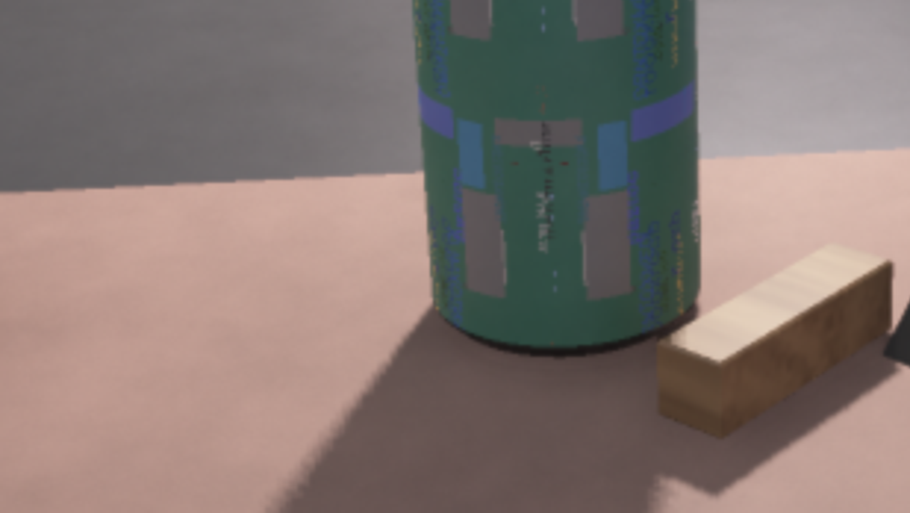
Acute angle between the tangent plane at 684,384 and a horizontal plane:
90°
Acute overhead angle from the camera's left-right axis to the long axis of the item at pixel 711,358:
44°
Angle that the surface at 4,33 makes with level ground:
0°
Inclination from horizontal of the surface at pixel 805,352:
90°
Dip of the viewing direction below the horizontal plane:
25°
